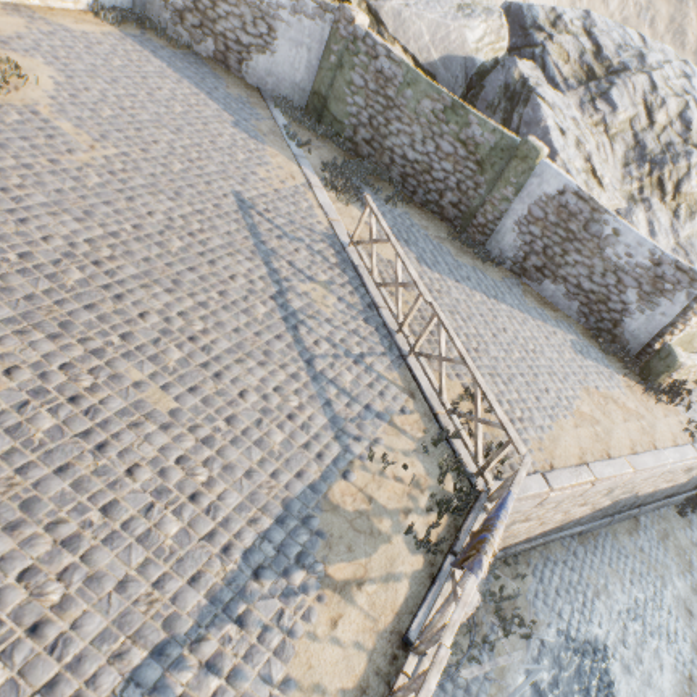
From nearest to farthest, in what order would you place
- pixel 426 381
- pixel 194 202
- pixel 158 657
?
pixel 158 657 < pixel 426 381 < pixel 194 202

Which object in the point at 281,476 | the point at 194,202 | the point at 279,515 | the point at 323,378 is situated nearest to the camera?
the point at 279,515

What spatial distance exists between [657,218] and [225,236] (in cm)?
1522

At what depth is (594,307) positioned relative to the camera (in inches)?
567

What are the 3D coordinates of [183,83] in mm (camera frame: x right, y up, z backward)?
(-4289, 7018, -15204)

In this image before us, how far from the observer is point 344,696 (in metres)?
5.50

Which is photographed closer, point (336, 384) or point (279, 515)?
point (279, 515)

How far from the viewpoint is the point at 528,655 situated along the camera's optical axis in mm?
10086

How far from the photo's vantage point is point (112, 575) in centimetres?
568

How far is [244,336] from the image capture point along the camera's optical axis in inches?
356

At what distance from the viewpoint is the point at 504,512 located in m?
6.66

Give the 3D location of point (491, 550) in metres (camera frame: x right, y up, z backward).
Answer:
(1.80, -2.55, -6.12)

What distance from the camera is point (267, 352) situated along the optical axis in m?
8.98

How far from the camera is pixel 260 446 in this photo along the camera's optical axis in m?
7.55

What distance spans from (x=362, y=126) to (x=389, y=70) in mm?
1714

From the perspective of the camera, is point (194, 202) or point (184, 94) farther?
point (184, 94)

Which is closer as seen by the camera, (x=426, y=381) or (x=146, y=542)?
(x=146, y=542)

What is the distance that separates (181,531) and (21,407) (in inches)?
96.7

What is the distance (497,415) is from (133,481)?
5317 millimetres

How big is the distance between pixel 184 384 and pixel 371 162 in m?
11.0

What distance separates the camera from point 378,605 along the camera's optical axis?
21.0 ft

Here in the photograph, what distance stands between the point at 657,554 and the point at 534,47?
718 inches

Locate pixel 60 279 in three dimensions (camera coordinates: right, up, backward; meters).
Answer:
(-4.22, 0.97, -8.46)
